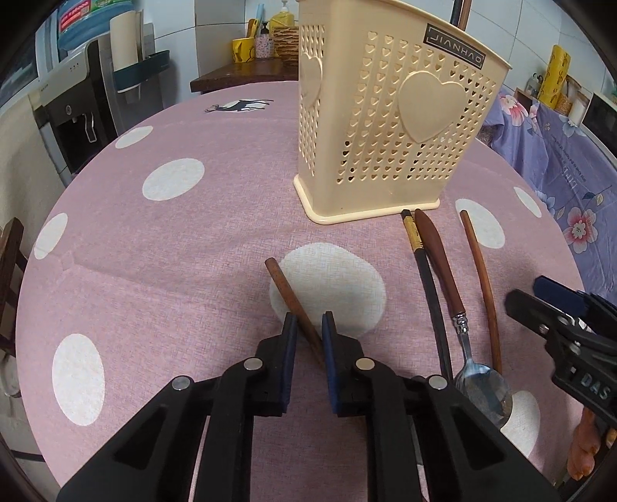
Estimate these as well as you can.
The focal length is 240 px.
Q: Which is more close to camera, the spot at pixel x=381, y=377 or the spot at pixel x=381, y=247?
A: spot at pixel x=381, y=377
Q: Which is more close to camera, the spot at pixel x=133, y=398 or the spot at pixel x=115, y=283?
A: spot at pixel x=133, y=398
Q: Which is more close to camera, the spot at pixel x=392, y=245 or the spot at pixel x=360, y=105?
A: spot at pixel x=360, y=105
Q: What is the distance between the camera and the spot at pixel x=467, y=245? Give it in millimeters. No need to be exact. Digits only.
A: 176
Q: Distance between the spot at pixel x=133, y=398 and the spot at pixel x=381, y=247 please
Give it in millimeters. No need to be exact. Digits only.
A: 193
